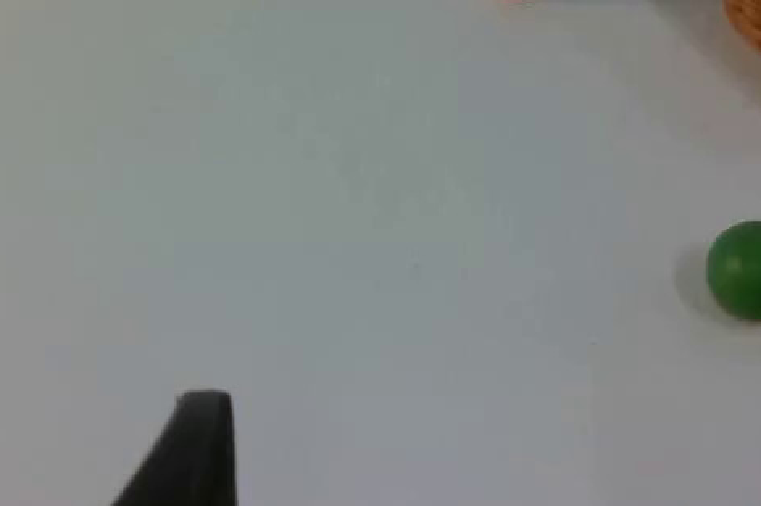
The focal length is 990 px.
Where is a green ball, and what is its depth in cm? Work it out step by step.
Position in the image: (737, 260)
Opposite edges: (736, 224), (736, 316)
Apparent span = 316 − 224 = 92 px
Real span ≈ 4.0 cm
Distance = focal length × real span / apparent span = 990 × 4.0 / 92 = 43.0 cm
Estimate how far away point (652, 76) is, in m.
0.552
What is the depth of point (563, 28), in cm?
58.3
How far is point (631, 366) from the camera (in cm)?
43.5
